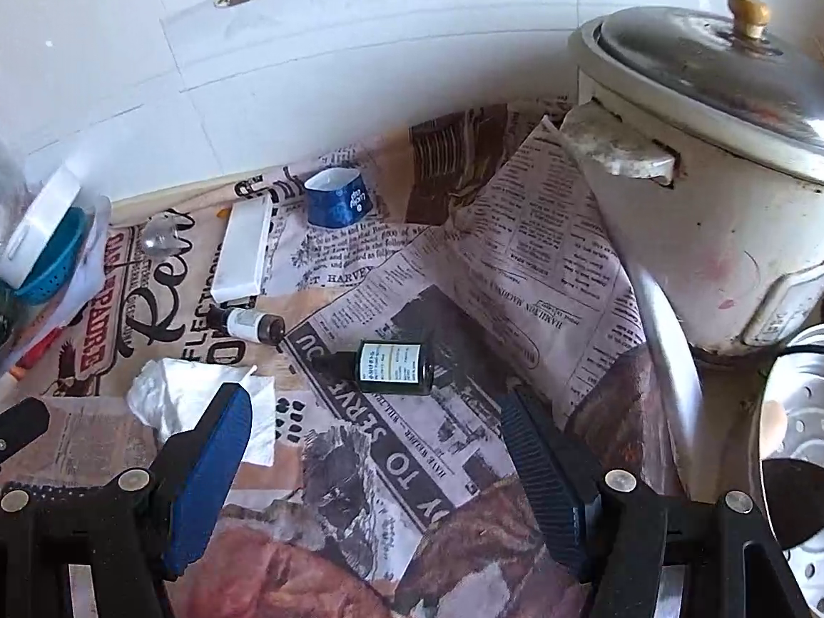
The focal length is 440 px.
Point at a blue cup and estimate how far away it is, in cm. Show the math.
Pixel: (336, 200)
Endpoints: (305, 208), (368, 187)
Span in the image = sqrt((368 - 305)**2 + (208 - 187)**2) = 66 px
Actual span ~ 7.0 cm
Distance from the camera = focal length * actual span / span in the image = 440 * 7.0 / 66 = 46.7 cm
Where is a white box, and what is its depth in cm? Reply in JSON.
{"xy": [243, 250], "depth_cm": 45.0}
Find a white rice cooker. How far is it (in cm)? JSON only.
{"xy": [721, 182], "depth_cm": 16.4}
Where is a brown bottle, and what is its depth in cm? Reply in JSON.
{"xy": [250, 325], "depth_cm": 36.4}
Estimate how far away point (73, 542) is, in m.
0.057
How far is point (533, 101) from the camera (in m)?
0.418
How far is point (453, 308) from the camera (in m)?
0.366
